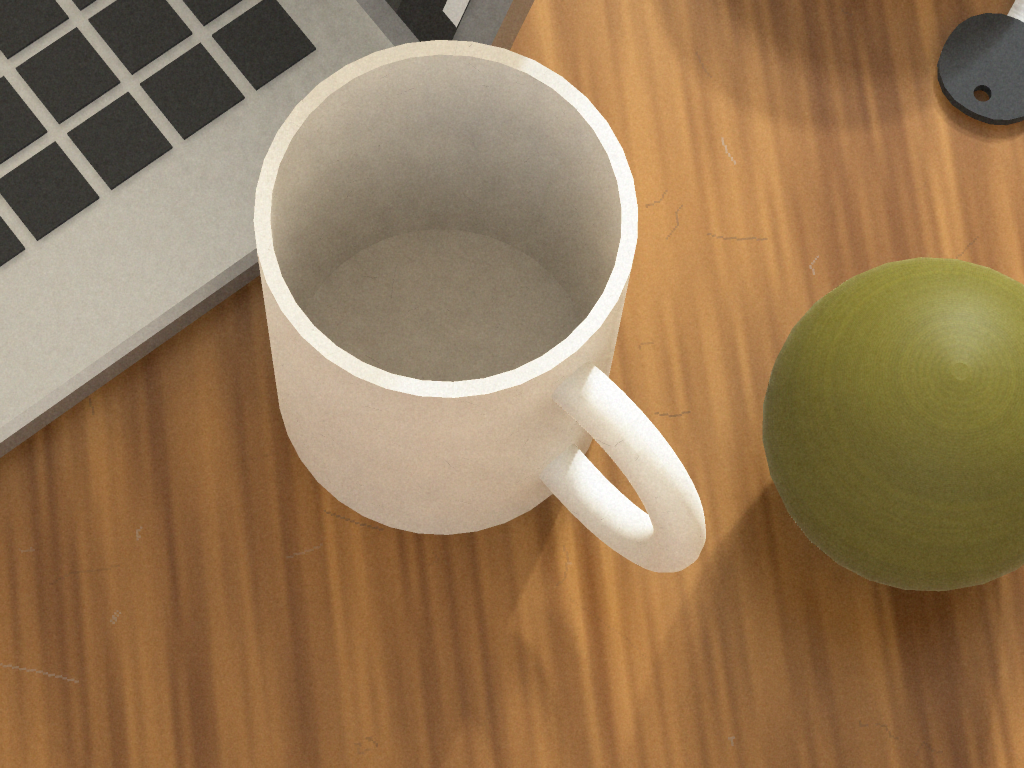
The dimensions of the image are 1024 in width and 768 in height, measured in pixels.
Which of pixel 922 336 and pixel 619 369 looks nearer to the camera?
pixel 922 336

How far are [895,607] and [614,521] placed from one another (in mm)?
68

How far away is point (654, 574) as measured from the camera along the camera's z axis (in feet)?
1.947

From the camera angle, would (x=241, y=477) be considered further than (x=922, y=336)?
Yes

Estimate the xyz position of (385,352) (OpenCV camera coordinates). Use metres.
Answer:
(-0.027, -0.007, 0.603)

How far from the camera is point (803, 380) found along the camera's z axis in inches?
21.77

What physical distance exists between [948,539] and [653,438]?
0.066 metres

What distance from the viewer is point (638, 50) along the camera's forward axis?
631 mm

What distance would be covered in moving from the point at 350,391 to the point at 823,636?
12.9 cm

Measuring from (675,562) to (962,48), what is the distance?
0.156 metres

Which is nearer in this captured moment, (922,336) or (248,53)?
(922,336)

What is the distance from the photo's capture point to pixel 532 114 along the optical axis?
543mm

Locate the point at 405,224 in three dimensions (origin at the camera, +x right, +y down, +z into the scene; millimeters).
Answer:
(-23, -34, 606)

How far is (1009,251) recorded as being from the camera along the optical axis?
2.031 ft

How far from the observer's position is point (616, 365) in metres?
0.608

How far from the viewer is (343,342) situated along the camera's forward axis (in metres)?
0.603

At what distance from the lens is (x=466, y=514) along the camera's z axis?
582 millimetres
